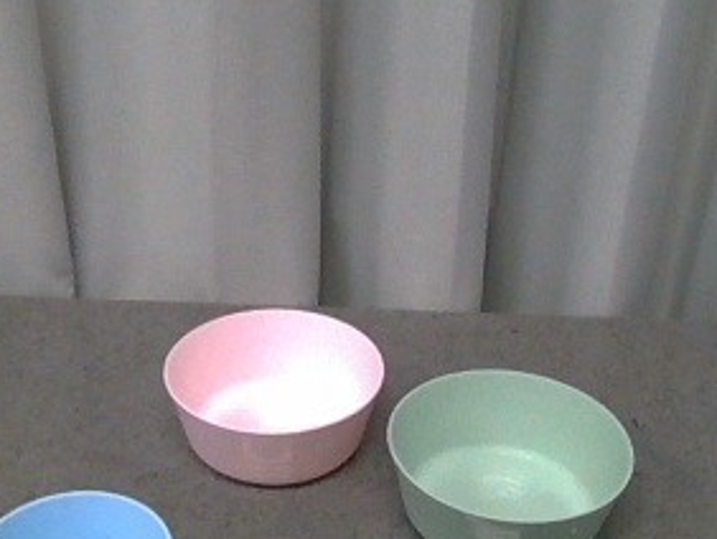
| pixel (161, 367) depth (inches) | 24.9 |
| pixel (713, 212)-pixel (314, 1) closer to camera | pixel (314, 1) |
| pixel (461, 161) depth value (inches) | 25.7 |
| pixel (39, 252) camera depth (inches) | 27.0 |
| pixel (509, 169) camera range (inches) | 27.3 |
